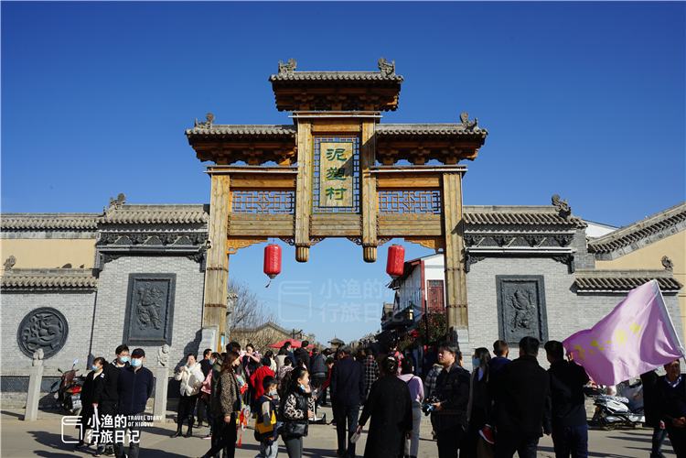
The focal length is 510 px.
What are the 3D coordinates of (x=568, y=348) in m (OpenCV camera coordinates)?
(2.82, 1.49, 6.36)

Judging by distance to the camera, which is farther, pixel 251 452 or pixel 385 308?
pixel 385 308

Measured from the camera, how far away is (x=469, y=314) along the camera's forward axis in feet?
42.3

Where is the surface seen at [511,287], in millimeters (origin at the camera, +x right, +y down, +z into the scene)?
(4361, 1501, 13125)

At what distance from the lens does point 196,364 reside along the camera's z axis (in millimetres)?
9375

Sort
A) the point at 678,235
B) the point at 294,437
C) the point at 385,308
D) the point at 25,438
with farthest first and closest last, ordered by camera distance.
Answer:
1. the point at 385,308
2. the point at 678,235
3. the point at 25,438
4. the point at 294,437

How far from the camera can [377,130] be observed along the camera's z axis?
45.3 feet

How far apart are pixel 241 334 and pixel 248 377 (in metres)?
26.2

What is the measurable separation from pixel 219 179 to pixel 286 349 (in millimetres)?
5001

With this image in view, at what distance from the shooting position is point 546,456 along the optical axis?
291 inches

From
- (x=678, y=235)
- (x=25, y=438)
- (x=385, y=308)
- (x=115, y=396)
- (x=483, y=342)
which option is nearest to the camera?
(x=115, y=396)

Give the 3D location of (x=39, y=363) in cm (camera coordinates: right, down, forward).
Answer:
(-653, 289, 1095)

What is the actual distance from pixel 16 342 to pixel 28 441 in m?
6.22

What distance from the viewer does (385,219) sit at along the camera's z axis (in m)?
13.5

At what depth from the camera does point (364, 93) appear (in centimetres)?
1430

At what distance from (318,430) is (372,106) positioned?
28.8ft

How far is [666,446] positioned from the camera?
8695mm

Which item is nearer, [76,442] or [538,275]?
[76,442]

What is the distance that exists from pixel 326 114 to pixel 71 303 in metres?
8.45

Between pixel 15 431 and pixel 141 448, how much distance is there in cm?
288

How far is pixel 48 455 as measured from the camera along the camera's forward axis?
707 centimetres

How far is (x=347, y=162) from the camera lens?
1399 centimetres
